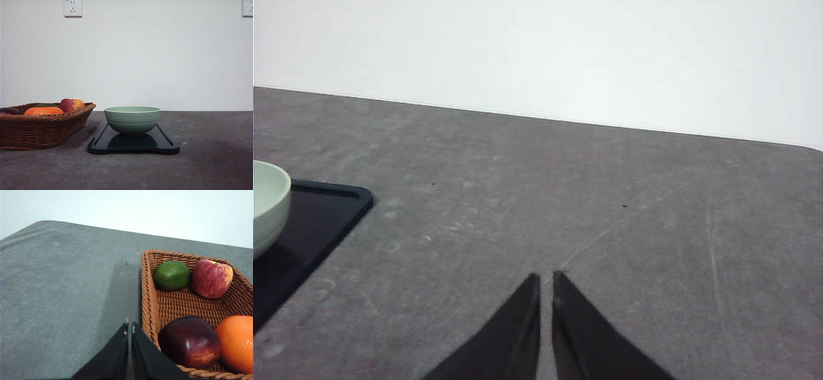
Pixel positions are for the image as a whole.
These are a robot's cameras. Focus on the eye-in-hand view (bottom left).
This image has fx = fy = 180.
The distance between the lens and the brown woven wicker basket @ (149, 292) is 25.8cm.
The camera sees the surface at (58, 284) at a depth of 35.5cm.
Between the surface at (47, 255) and the surface at (224, 257), the lens is nearest to the surface at (47, 255).
Measured from the camera, the farther of the surface at (93, 352) and the surface at (116, 228) is the surface at (116, 228).
The surface at (140, 267) has a depth from the camera of 46.5cm.
The range from the camera to the surface at (205, 355) is 18.7cm.
